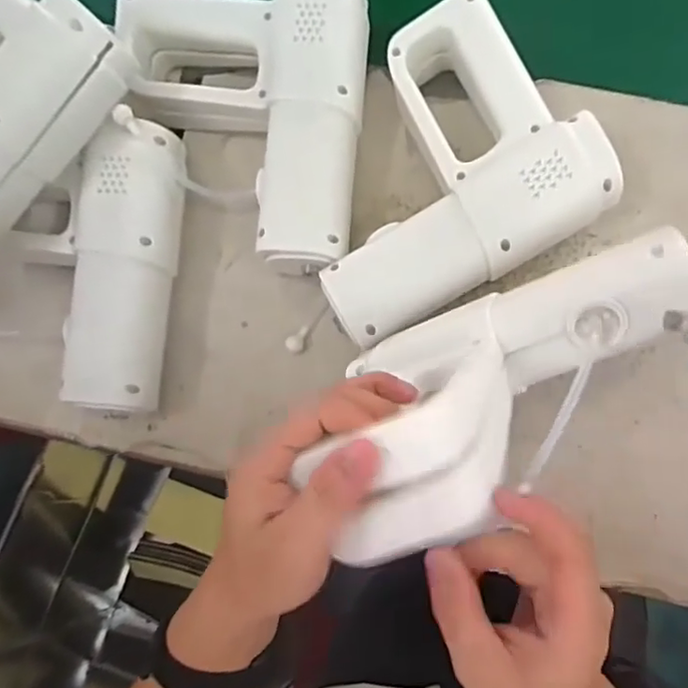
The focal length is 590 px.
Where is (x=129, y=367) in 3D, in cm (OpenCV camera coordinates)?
(-15.4, 1.8, 43.9)

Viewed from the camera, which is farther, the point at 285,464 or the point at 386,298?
the point at 386,298

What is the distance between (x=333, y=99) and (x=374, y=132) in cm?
5.5

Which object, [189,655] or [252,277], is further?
[252,277]

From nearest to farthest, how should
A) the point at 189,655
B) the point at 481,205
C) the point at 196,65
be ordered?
the point at 189,655 < the point at 481,205 < the point at 196,65

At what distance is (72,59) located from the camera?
40.0 cm

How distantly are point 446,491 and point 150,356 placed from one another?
0.272 meters

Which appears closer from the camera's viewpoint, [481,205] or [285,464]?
[285,464]

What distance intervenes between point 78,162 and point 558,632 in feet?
1.432

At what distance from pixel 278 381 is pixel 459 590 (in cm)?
23.1

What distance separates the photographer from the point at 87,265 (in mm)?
439

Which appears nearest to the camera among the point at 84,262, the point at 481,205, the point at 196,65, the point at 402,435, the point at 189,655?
the point at 402,435

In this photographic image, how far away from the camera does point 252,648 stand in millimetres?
301

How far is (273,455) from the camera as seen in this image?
0.264 m

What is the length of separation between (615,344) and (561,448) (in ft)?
0.383

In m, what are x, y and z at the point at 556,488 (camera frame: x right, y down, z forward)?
(0.149, 0.101, 0.403)

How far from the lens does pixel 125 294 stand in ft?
1.431

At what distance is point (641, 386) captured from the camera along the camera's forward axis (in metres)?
0.412

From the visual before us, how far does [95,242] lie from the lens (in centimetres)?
43.5

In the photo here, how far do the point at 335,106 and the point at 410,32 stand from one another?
7.4cm

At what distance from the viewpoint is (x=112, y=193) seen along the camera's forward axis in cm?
43.5

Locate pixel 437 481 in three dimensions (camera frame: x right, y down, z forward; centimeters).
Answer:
(4.3, 6.3, 26.4)

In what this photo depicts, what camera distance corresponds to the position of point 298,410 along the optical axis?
1.468 feet
